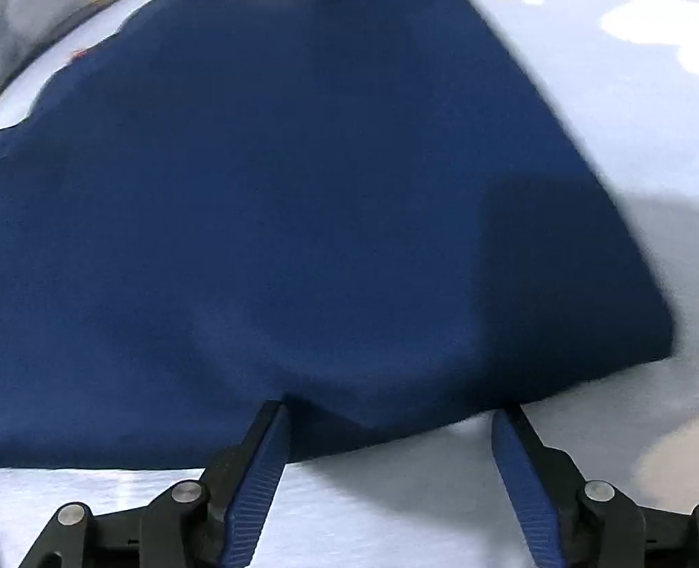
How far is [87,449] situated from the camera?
0.446 ft

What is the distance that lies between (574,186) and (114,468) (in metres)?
0.20

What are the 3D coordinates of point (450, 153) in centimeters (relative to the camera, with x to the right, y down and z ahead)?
(3.3, -4.4, 13.4)

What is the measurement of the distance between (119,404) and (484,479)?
12.8 cm

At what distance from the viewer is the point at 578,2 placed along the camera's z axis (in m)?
0.18

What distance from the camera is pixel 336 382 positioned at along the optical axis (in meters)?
0.12

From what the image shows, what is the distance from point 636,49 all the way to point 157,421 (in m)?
0.28

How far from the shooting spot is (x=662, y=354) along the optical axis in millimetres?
103

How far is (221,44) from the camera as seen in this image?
0.19 metres

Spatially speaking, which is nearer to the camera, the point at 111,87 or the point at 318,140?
the point at 318,140

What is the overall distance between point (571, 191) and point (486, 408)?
0.07 metres

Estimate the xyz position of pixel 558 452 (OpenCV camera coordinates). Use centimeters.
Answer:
(4.6, 3.8, 8.1)

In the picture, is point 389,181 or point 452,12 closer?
point 389,181

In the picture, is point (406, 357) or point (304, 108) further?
point (304, 108)

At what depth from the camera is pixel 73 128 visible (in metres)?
0.20

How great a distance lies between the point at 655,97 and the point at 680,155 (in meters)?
0.04

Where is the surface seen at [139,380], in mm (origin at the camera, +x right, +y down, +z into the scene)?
(-76, 33, 135)

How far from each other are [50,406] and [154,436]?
2.41 inches

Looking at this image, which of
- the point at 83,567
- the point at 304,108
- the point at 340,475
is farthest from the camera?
the point at 304,108

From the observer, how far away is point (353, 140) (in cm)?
14.5

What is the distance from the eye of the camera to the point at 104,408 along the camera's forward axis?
0.446 ft

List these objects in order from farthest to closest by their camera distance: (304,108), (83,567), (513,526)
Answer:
(304,108), (513,526), (83,567)

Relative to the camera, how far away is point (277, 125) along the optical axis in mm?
155
